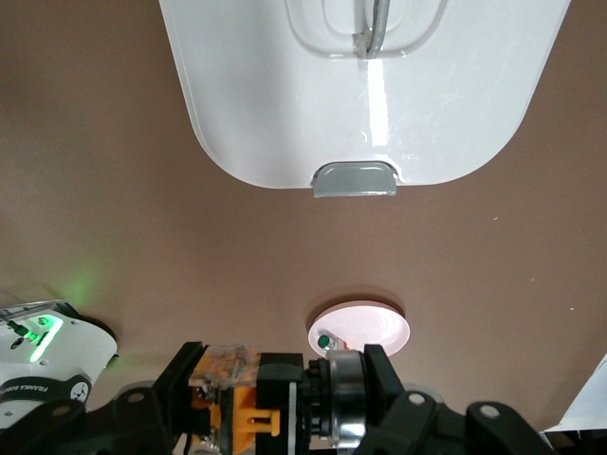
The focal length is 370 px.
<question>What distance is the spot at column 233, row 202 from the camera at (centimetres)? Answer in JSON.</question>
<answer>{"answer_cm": 48.6}</answer>
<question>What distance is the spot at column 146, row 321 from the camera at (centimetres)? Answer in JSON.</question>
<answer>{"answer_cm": 66.1}</answer>
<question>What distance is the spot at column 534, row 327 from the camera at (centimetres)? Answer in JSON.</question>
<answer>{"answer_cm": 67.9}</answer>
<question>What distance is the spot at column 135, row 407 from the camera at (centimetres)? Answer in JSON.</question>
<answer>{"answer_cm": 10.6}</answer>
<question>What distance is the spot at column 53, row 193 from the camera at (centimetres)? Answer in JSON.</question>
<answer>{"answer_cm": 47.5}</answer>
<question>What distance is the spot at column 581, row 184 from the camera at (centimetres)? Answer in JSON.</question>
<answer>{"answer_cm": 47.1}</answer>
